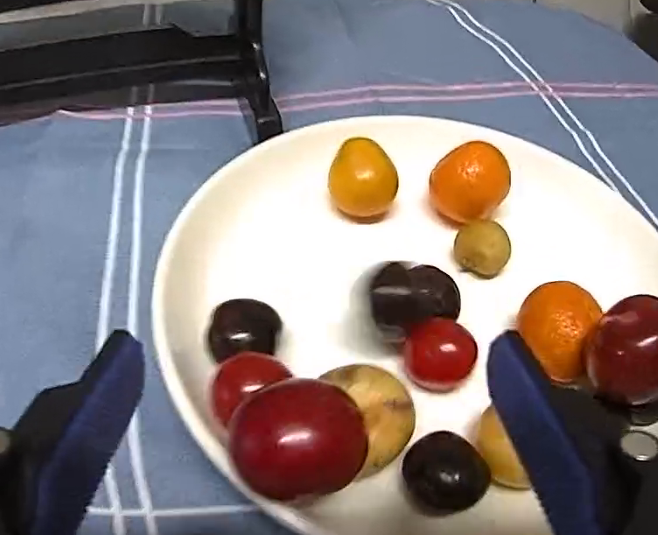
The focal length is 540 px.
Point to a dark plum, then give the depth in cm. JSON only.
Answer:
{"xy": [415, 296], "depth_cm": 22.6}

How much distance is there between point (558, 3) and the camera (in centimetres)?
103.2

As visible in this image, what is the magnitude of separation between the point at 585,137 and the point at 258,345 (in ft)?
0.94

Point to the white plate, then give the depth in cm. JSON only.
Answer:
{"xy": [209, 242], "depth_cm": 24.5}

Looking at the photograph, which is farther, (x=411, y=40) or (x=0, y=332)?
(x=411, y=40)

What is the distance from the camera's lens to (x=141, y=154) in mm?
325

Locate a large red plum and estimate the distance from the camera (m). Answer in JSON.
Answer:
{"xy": [298, 452], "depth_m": 0.142}

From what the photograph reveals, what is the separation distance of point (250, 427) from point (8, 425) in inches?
4.70

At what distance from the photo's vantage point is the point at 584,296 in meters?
0.21

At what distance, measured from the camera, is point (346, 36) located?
1.440 feet

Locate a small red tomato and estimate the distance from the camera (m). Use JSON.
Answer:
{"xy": [441, 355], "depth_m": 0.206}

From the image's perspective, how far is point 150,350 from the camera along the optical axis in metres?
0.22

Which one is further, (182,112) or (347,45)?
(347,45)

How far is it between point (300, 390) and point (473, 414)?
93 mm

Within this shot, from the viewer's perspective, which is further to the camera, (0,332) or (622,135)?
(622,135)

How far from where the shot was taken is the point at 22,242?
0.843 ft

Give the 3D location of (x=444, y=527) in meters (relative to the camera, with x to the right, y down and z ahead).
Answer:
(0.041, 0.094, 0.174)

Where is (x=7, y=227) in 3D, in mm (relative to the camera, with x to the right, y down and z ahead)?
(-180, -17, 263)

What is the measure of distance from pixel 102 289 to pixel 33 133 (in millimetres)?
164

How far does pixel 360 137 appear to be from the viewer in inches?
10.98

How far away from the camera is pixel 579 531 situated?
0.07 m
